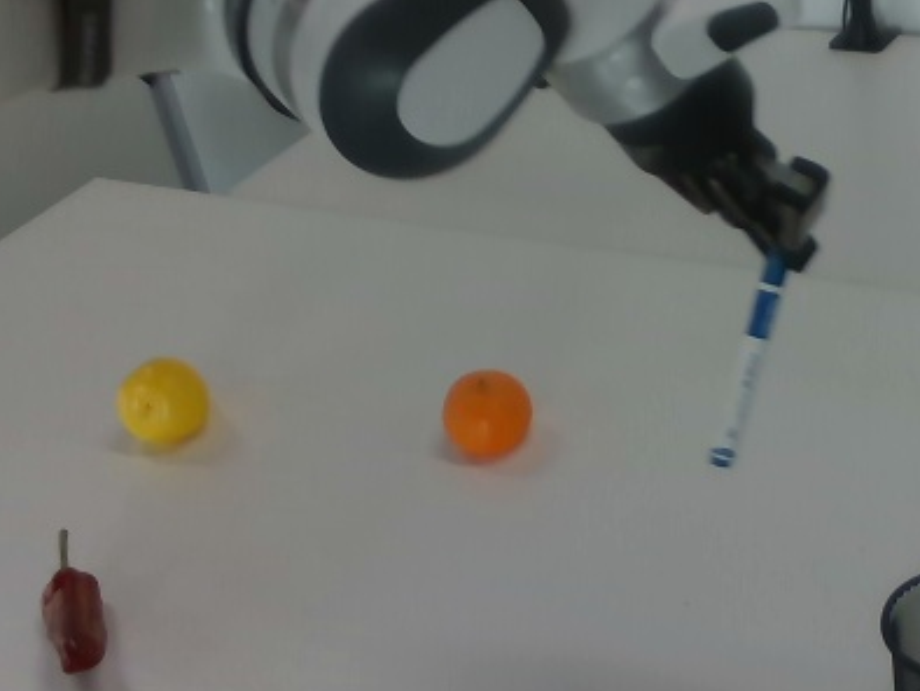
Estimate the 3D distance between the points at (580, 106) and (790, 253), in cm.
18.4
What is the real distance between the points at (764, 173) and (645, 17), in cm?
12.7
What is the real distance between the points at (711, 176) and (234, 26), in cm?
24.7
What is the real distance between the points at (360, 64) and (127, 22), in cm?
12.5
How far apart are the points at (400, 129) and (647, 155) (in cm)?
16.2
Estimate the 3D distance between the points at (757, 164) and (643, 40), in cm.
11.3
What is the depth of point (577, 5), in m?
0.61
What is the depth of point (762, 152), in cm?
72.2
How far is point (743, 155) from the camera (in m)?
0.71
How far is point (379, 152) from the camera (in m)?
0.58
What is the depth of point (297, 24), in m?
0.58
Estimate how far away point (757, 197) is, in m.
0.75
